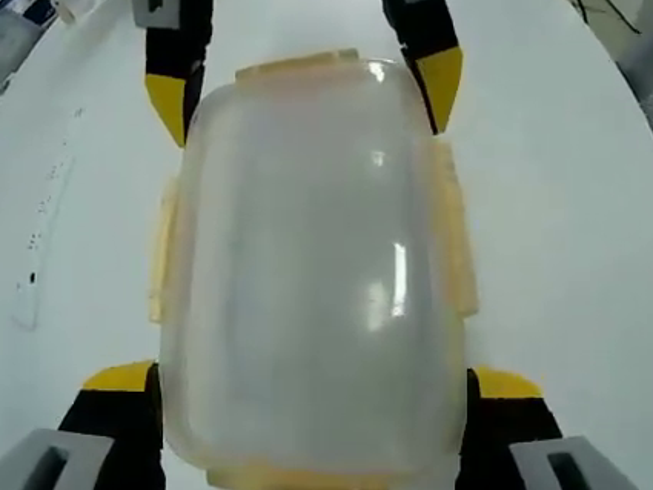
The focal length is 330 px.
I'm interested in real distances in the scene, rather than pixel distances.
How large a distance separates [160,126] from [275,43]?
12.8 cm

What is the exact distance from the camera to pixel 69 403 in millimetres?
181

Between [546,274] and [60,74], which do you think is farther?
[60,74]

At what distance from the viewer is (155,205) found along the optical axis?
0.217 m

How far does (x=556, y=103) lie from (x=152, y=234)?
0.315 meters

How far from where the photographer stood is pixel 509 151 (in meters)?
0.179

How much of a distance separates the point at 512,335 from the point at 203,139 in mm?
196

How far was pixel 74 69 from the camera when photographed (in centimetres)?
35.5

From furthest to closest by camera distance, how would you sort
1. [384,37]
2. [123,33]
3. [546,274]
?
[123,33] → [384,37] → [546,274]

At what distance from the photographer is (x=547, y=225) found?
6.33 inches

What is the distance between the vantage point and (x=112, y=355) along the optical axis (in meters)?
0.187

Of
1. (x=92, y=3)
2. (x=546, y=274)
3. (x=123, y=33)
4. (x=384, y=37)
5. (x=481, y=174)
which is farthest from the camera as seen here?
(x=92, y=3)

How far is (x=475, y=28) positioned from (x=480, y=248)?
0.665 feet

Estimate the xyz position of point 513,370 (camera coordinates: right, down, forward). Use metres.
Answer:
(0.099, 0.069, 0.143)

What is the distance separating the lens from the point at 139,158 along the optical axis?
23.8cm

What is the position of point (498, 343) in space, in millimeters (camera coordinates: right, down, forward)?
(91, 53, 149)

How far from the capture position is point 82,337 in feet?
0.645

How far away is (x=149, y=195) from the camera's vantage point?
0.222m

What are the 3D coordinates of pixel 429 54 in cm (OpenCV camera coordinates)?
(4.0, -7.2, 10.4)

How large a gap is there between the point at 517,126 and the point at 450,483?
224 mm

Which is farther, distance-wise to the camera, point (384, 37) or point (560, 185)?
point (384, 37)

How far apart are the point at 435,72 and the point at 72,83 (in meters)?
0.514

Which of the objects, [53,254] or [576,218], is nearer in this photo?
[576,218]
